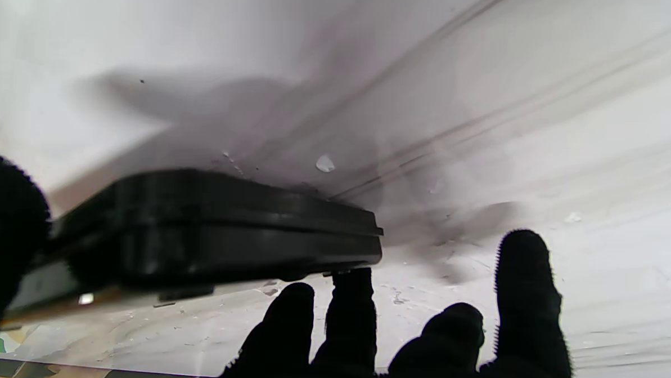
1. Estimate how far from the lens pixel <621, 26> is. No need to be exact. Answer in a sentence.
The camera is separated from pixel <621, 26> by 80 millimeters.
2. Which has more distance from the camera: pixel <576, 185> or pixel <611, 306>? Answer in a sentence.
Ranking pixel <611, 306> and pixel <576, 185> by depth, the farther comes out as pixel <611, 306>.
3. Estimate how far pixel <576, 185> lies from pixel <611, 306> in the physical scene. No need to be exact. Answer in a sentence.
The actual distance between pixel <611, 306> and pixel <576, 185> is close to 138 millimeters.
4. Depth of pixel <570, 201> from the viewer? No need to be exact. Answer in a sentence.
From where the picture was taken, pixel <570, 201> is about 131 millimeters away.
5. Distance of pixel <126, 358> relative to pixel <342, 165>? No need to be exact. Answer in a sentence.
A string stretched from pixel <342, 165> to pixel <126, 358> would measure 595 millimeters.
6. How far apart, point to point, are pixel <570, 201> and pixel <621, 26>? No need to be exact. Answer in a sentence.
Pixel <570, 201> and pixel <621, 26> are 75 millimeters apart.
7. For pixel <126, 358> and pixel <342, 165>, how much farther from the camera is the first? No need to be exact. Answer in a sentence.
From the camera, pixel <126, 358> is more distant than pixel <342, 165> by 377 millimeters.
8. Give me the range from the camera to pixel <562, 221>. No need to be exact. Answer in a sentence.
From the viewpoint of this photo, pixel <562, 221> is 141 millimeters away.
